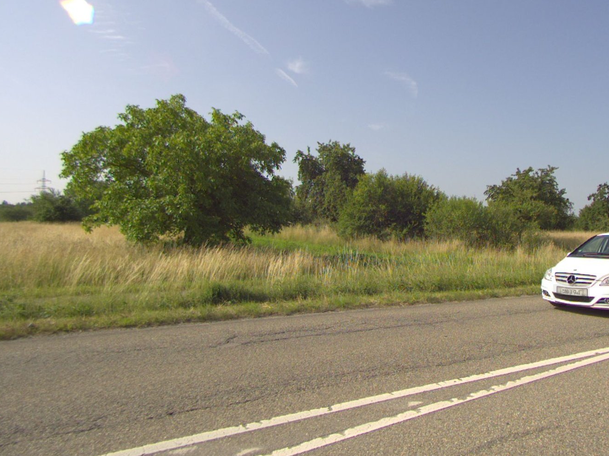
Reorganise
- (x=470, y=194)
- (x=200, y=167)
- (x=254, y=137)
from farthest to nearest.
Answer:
(x=470, y=194), (x=254, y=137), (x=200, y=167)

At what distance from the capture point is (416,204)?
34798mm

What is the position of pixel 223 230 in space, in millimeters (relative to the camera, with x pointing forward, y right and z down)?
(24566, -4235, 98)

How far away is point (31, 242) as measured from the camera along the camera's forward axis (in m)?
14.6

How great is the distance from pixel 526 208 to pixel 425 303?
33095 mm

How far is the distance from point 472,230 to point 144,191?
20.7m

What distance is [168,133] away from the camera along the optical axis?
1932cm

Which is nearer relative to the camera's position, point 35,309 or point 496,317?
point 496,317

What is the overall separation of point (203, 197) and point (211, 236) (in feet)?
6.12

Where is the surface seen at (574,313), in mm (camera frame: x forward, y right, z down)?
(7678, 4821, 1474)

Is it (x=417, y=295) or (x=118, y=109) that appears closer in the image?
(x=417, y=295)

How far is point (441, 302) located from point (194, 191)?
49.2ft

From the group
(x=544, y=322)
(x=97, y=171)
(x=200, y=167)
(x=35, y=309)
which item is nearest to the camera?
(x=544, y=322)

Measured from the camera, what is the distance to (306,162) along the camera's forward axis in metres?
54.9

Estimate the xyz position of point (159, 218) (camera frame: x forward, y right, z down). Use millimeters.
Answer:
(18763, -5707, -358)

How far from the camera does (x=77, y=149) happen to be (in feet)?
68.9

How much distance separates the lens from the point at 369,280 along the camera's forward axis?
11.3 m

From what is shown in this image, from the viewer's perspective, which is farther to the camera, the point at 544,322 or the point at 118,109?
the point at 118,109

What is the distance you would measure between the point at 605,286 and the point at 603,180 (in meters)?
79.1

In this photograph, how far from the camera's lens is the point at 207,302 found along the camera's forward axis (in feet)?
26.7

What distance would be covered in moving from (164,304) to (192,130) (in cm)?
1337

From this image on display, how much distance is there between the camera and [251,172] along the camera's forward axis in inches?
960

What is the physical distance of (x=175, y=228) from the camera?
24.2 meters
